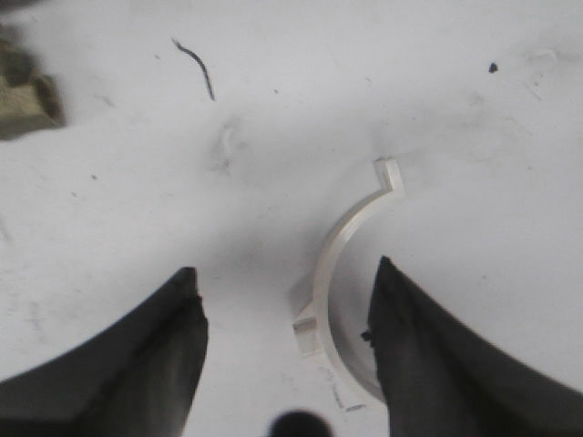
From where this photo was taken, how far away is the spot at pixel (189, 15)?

About 0.228 m

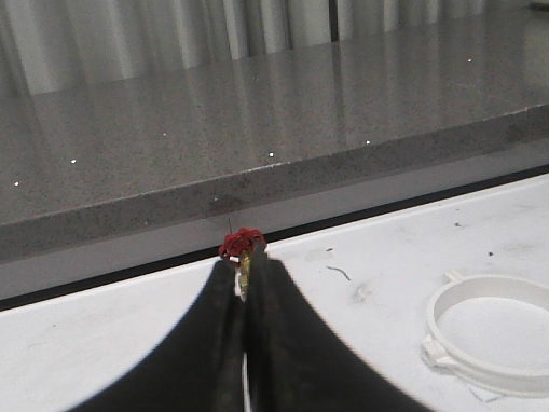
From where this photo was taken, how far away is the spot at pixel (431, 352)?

About 0.422 m

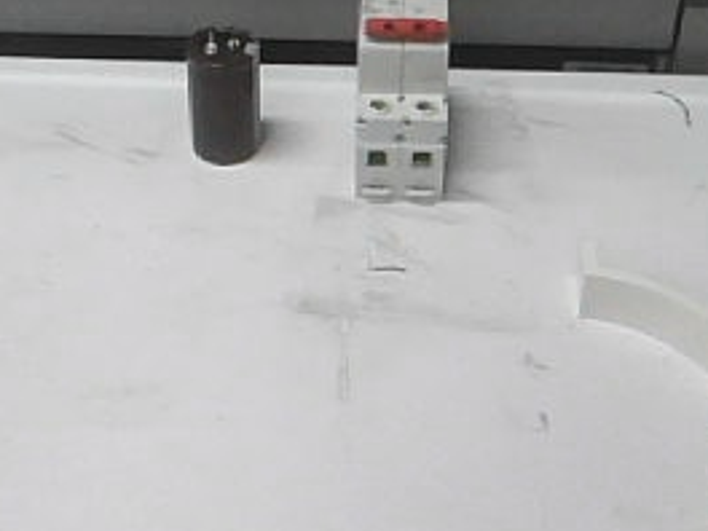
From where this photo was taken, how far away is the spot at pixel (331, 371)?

About 0.470 m

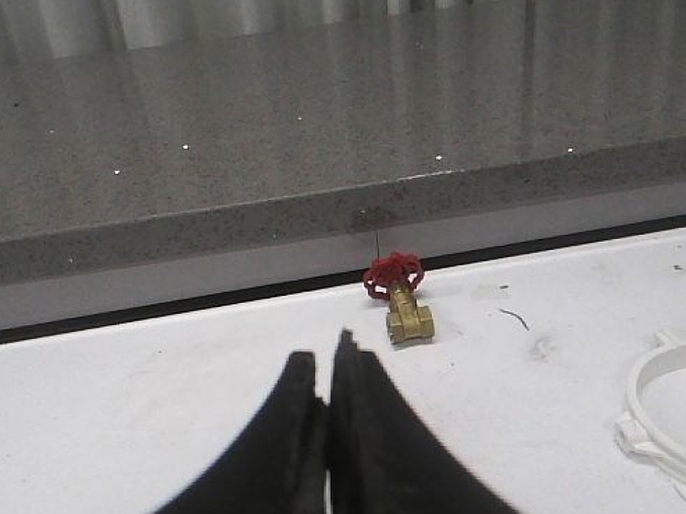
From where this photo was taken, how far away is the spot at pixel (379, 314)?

About 0.574 m

